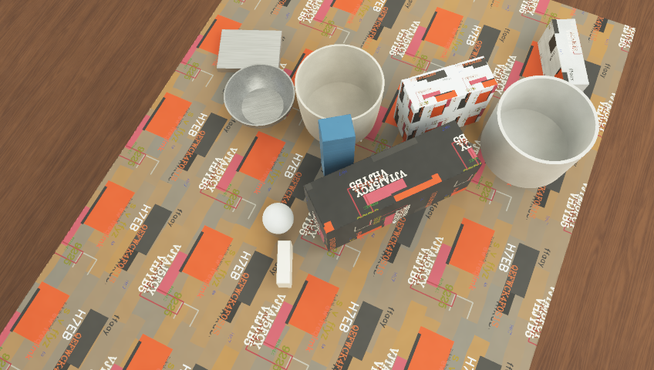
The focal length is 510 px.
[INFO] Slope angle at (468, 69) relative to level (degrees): 0°
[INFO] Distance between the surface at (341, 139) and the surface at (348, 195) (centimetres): 7 centimeters
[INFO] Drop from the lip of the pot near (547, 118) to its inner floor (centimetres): 8 centimeters
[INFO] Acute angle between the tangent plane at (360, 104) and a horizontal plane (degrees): 0°
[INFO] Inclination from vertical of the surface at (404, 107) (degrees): 0°
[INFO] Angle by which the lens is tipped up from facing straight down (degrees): 21°
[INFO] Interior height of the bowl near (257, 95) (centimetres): 3 centimeters
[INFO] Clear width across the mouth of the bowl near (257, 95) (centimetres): 10 centimeters
